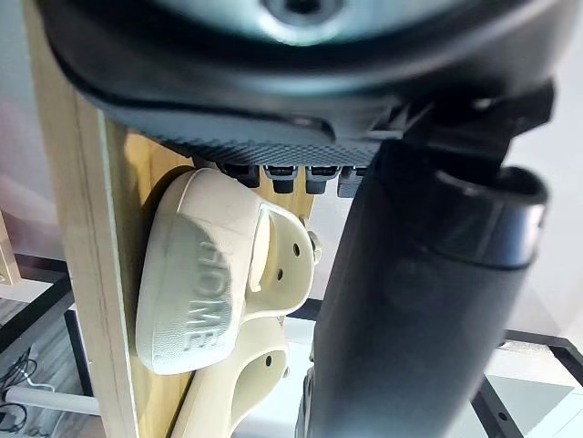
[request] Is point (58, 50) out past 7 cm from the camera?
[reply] nope
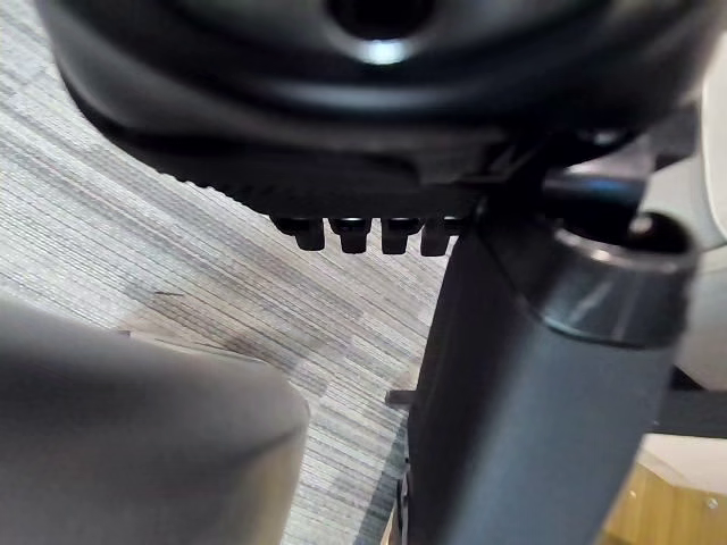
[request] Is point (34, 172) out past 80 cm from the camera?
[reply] nope
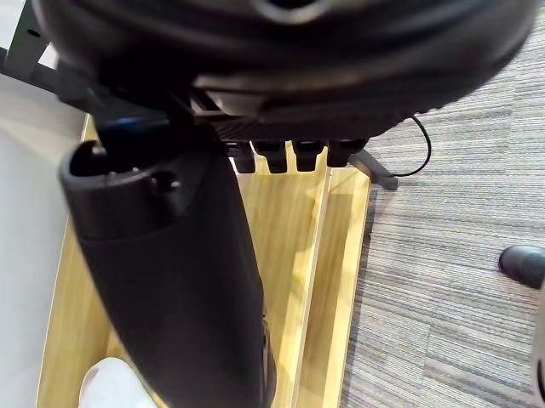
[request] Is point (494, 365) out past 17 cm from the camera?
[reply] yep
